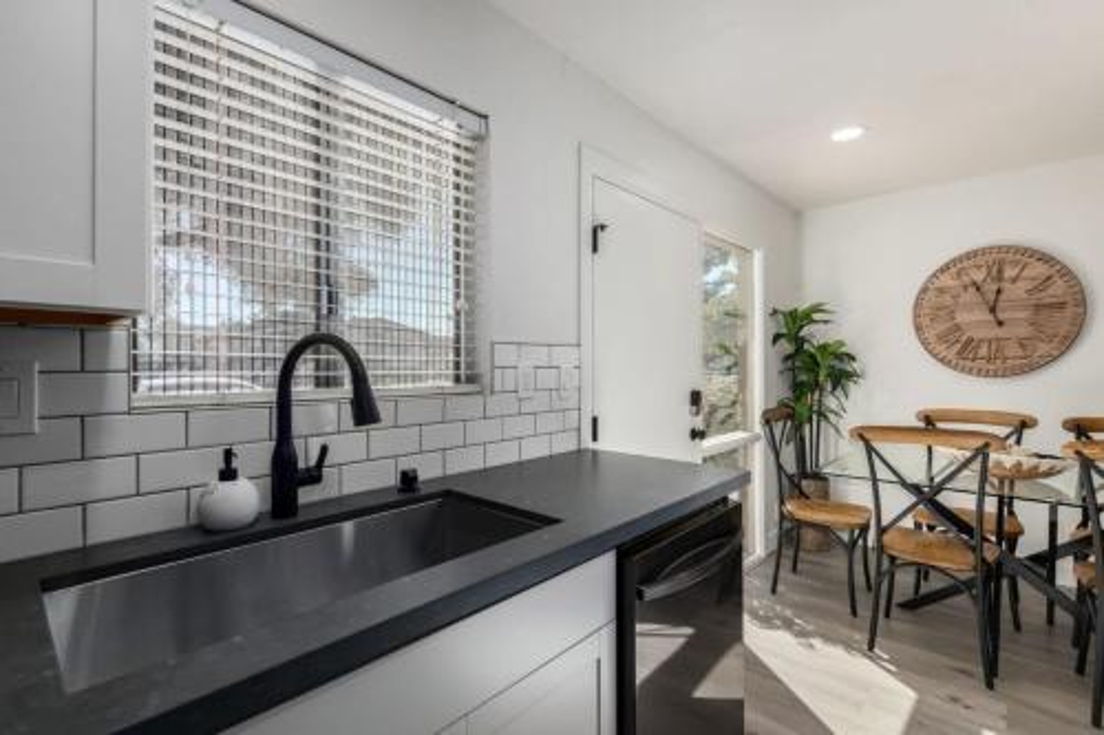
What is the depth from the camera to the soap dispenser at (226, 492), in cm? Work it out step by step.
Edge pixels: (229, 446), (229, 530)
Real span across the line of sight ≈ 16.1 cm
Span in pixels = 530 - 446 = 84 px
Focal length ≈ 560 px
Depth = focal length × real span / span in pixels = 560 × 16.1 / 84 = 107.3 cm
